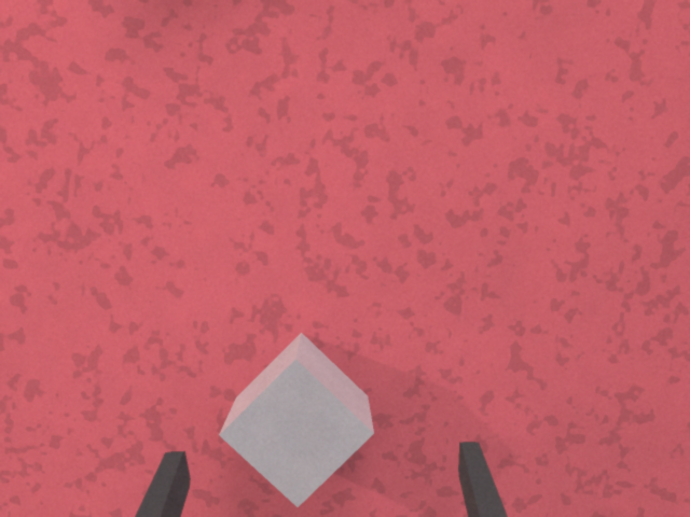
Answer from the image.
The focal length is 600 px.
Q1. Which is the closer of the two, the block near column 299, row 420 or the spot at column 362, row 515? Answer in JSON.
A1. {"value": "block near column 299, row 420"}

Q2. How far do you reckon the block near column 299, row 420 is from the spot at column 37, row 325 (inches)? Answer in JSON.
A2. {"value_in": 4}

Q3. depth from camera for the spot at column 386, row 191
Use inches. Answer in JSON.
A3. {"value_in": 9}

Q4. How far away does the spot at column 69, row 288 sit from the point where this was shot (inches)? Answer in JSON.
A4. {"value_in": 9}

